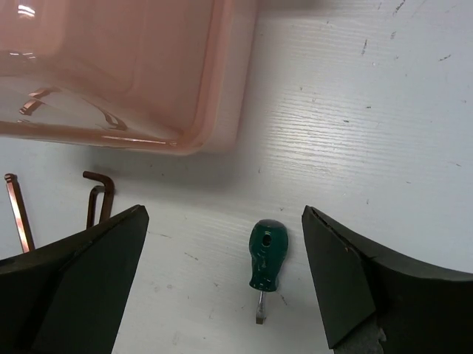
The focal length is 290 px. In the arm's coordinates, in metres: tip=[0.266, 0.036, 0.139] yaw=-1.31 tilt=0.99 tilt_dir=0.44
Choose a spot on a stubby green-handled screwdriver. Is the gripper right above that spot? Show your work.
Stubby green-handled screwdriver: pixel (268, 239)
Where the gripper would land: (265, 210)
Error right in the image ~ 0.007 m
Error up in the image ~ -0.024 m
Image right, in the arm's axes = (cos(yaw), sin(yaw)) = (cos(-1.31), sin(-1.31)) = (0.258, -0.966)
Image up, in the arm's axes = (-sin(yaw), cos(yaw)) = (0.966, 0.258)
Move = error right * image right + error up * image up = 0.007 * (0.258, -0.966) + (-0.024) * (0.966, 0.258) = (-0.021, -0.013) m
Goal = tip + move = (0.266, 0.036) + (-0.021, -0.013) = (0.245, 0.023) m
Length of the move = sqrt((-0.021)**2 + (-0.013)**2) = 0.025 m
Lined up (within 0.02 m)? 0.025 >= 0.02, so no
